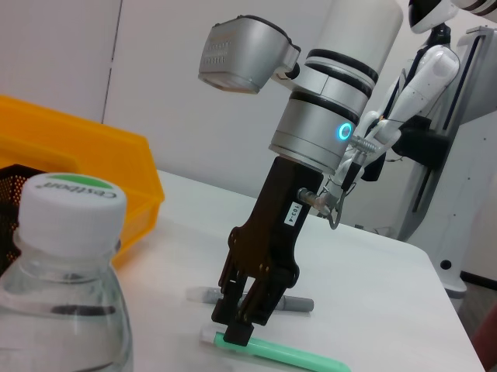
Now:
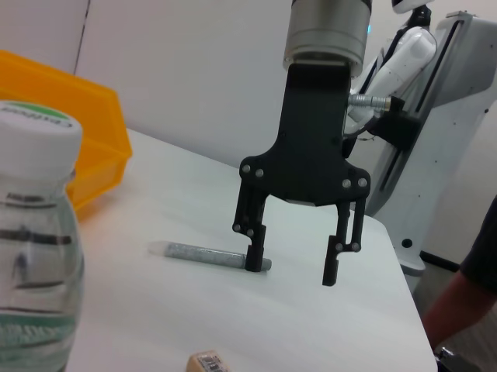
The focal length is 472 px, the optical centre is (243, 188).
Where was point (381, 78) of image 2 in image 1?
[405, 99]
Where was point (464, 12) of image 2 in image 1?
[485, 26]
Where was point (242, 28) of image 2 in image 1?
hidden
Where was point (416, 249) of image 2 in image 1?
[456, 270]
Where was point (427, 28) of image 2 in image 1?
[448, 45]
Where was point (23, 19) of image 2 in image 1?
[52, 72]
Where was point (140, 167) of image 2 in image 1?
[172, 208]
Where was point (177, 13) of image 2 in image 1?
[199, 54]
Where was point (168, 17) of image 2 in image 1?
[191, 58]
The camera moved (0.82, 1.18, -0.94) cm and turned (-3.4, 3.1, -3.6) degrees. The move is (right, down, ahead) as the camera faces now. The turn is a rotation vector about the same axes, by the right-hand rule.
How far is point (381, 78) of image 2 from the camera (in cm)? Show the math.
In image 1: (405, 99)
Lens distortion: small
Corrected for the turn = (405, 99) rotated by (3.4, -3.1, 3.6) degrees = (385, 81)
Disparity in x = 385 − 381 = 4 px, too small to triangulate
Depth ≈ 184.1 cm
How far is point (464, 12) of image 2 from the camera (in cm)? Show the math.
In image 1: (485, 26)
Lens distortion: small
Corrected for the turn = (485, 26) rotated by (3.4, -3.1, 3.6) degrees = (469, 14)
Disparity in x = 469 − 464 = 5 px, too small to triangulate
Depth ≈ 185.5 cm
